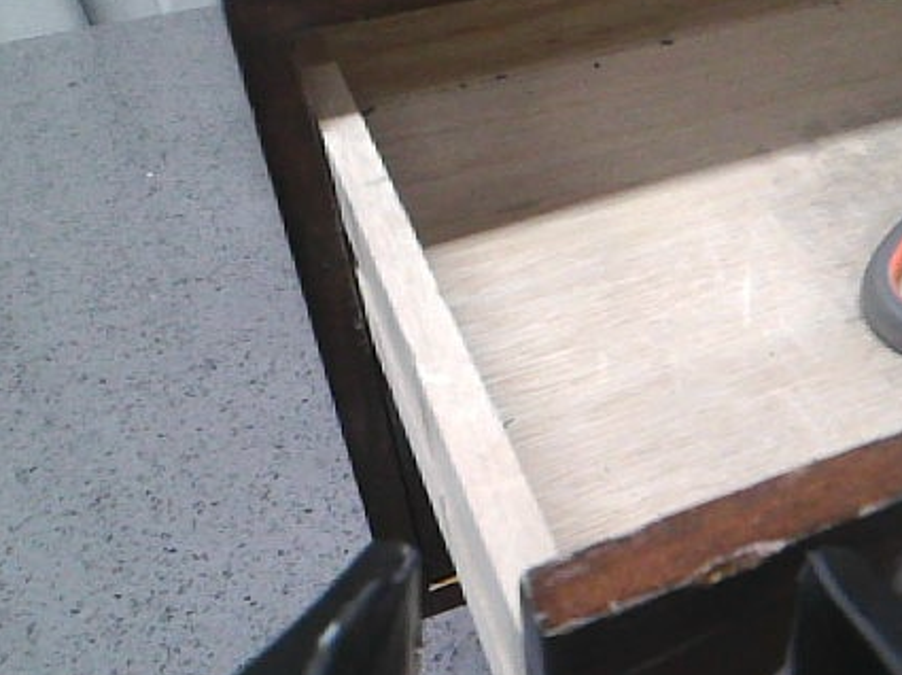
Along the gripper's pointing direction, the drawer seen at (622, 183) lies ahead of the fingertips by 179 mm.
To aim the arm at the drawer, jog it 7 mm to the right and 8 mm up.
